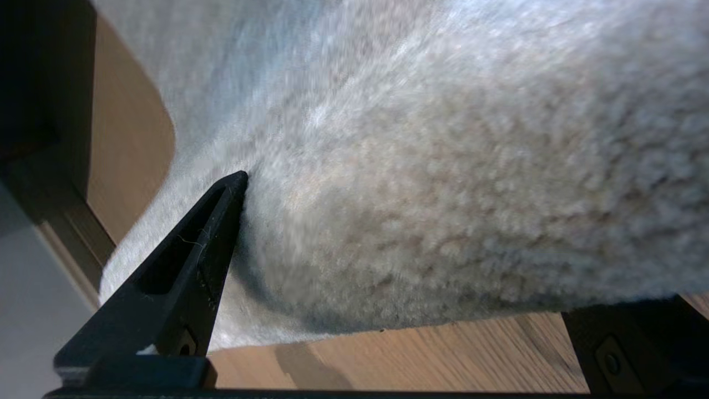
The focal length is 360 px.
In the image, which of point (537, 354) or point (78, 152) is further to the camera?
point (78, 152)

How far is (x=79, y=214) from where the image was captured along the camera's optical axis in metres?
0.58

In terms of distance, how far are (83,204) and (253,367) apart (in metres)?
0.39

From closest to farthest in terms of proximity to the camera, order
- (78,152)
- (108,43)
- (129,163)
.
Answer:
1. (108,43)
2. (129,163)
3. (78,152)

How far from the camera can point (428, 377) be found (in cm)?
27.0

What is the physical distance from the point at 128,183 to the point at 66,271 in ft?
0.64

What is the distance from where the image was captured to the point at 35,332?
0.49 meters

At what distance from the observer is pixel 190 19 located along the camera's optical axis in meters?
0.22

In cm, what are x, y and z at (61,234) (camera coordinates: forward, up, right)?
(56.0, -5.5, -46.0)

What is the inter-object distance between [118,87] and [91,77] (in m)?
0.06

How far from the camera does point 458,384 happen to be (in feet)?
0.83

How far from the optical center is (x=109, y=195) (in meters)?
0.54

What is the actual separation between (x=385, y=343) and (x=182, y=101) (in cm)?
23.3

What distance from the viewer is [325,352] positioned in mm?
358

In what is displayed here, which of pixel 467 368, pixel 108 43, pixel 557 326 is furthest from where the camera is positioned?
pixel 108 43

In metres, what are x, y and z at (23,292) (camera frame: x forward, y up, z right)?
(0.507, -0.132, -0.471)

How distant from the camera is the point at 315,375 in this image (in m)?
0.40

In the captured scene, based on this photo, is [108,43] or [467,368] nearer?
[467,368]

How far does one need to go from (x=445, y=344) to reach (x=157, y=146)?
1.151 feet

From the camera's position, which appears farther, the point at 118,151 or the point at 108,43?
the point at 118,151

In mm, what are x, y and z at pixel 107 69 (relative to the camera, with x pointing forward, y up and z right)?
(384, 139, -265)

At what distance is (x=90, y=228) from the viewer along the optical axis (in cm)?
57.9
